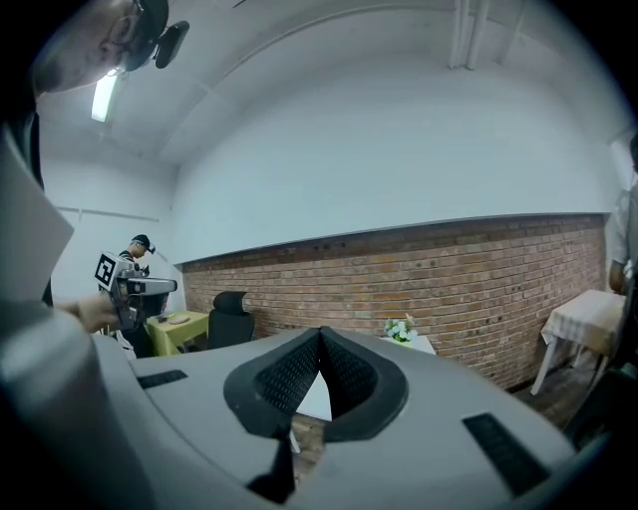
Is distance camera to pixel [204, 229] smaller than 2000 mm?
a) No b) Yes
b)
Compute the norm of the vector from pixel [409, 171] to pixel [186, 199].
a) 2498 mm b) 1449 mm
a)
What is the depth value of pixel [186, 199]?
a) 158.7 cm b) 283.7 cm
a)
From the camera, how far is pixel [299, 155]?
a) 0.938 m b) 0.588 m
a)
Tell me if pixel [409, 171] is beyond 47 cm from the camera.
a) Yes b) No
a)
